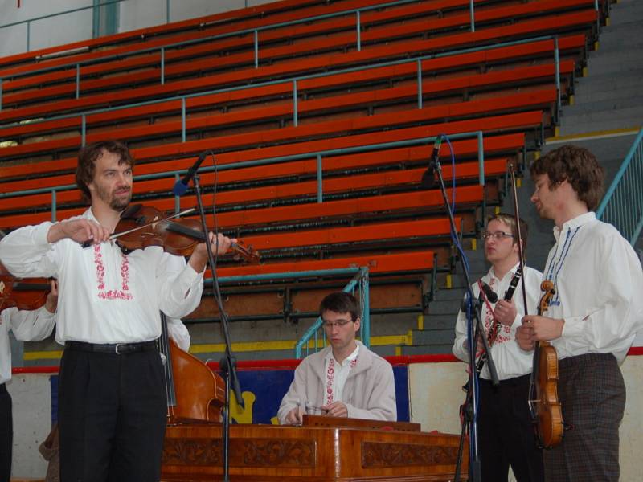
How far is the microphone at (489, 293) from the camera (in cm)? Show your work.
Edges: (479, 281), (496, 302)
True span parallel to the image plane ≈ 9.7 cm
Span in pixels = √((496 − 479)² + (302 − 281)²) = 27 px
Focal length ≈ 810 px
Depth = focal length × true span / span in pixels = 810 × 9.7 / 27 = 291.0 cm
